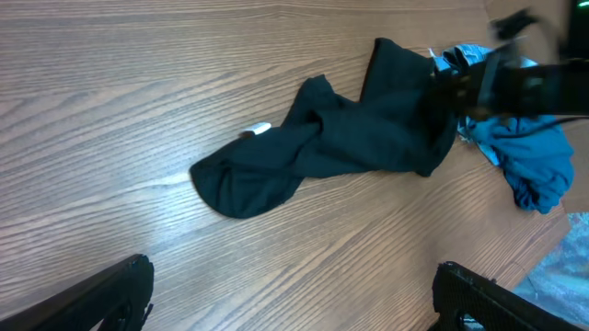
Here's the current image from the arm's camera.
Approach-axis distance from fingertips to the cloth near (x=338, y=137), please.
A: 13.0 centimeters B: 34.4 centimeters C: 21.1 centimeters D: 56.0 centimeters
B: 34.4 centimeters
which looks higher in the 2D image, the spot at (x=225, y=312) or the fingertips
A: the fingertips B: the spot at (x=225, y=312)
A: the fingertips
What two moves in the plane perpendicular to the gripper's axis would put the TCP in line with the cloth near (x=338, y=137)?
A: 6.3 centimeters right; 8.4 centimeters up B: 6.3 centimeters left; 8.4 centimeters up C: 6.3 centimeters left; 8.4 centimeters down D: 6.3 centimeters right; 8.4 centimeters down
D: 6.3 centimeters right; 8.4 centimeters down
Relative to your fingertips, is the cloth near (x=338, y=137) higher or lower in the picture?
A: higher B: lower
A: higher
